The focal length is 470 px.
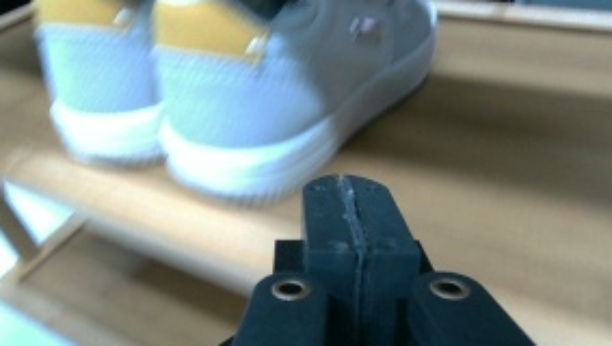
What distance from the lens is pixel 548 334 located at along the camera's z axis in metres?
0.119

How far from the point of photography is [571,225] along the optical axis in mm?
149

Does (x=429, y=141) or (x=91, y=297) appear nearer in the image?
(x=429, y=141)

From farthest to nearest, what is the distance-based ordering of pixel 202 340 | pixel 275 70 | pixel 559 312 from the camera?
pixel 202 340 → pixel 275 70 → pixel 559 312

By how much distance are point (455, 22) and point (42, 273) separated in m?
0.374

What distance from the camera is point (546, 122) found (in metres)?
0.193

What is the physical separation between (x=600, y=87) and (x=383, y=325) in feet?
0.615

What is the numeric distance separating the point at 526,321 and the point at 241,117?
0.102 m

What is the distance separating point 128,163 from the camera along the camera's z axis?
192 millimetres

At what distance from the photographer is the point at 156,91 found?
0.593 ft

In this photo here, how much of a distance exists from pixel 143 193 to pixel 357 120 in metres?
0.089

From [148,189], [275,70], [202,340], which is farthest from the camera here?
[202,340]

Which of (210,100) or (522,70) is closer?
(210,100)

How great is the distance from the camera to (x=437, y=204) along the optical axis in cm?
16.1

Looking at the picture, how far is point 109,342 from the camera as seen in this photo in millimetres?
330

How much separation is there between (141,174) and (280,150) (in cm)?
6.3

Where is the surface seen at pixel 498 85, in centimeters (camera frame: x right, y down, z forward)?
(8.8, -4.0, 21.7)

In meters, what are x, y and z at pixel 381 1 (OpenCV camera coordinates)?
(0.031, -0.069, 0.192)

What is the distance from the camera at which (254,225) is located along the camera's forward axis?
161 millimetres

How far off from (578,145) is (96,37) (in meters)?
0.182

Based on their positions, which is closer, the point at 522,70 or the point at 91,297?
the point at 522,70

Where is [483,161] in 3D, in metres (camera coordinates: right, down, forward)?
(0.066, -0.004, 0.177)

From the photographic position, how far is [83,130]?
18.3cm
